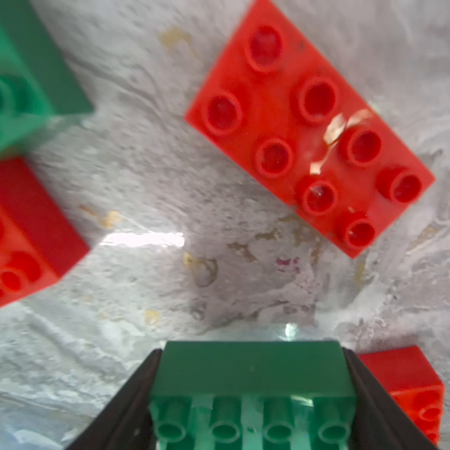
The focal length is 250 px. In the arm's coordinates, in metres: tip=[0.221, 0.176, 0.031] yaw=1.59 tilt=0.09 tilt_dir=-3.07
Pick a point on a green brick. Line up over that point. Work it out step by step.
Green brick: pixel (237, 396)
Where the gripper would land: (251, 364)
Gap right in the picture ≈ -0.004 m
Gap up in the picture ≈ 0.009 m (measured parallel to the ground, though from here the point appears below the landing spot)
Picture right, in the arm's axes = (cos(yaw), sin(yaw)) = (cos(1.59), sin(1.59)) = (-0.019, 1.000)
Picture up, in the arm's axes = (-sin(yaw), cos(yaw)) = (-1.000, -0.019)
Move = gap right × picture right + gap up × picture up = -0.004 × (-0.019, 1.000) + 0.009 × (-1.000, -0.019) = (-0.009, -0.004) m
Target = tip + move = (0.221, 0.176) + (-0.009, -0.004) = (0.212, 0.172) m
Distance to move = √((-0.009)² + (-0.004)²) = 0.010 m
Already lined up (within 0.02 m)? 0.010 < 0.02, so yes
